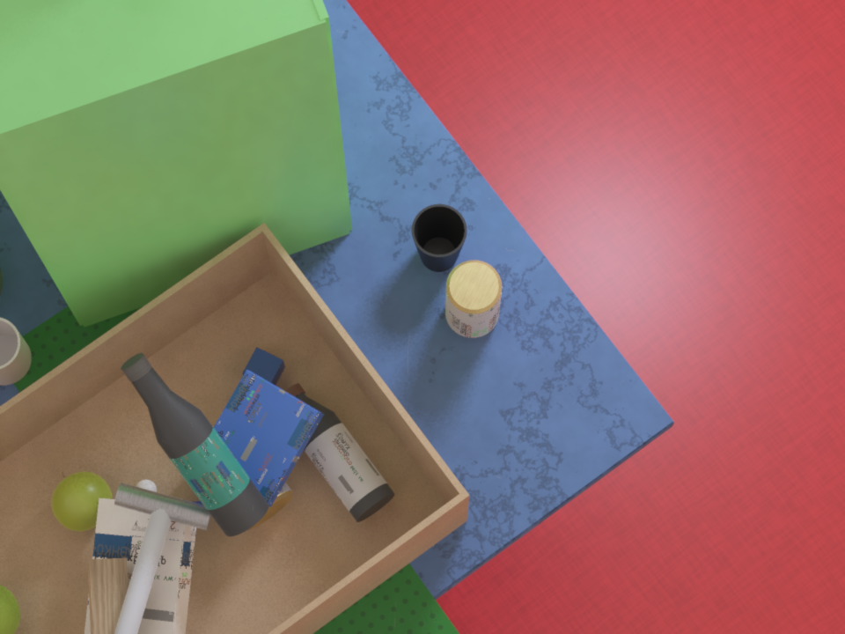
- the cube at (x=266, y=365) camera depth: 2.72 meters.
- far object the box at (x=266, y=431) vs the spot at (x=644, y=153): The spot at (x=644, y=153).
- distance between the spot at (x=665, y=37) and the box at (x=266, y=431): 1.19 meters.
- depth reading for the bottle at (x=198, y=452): 2.51 meters.
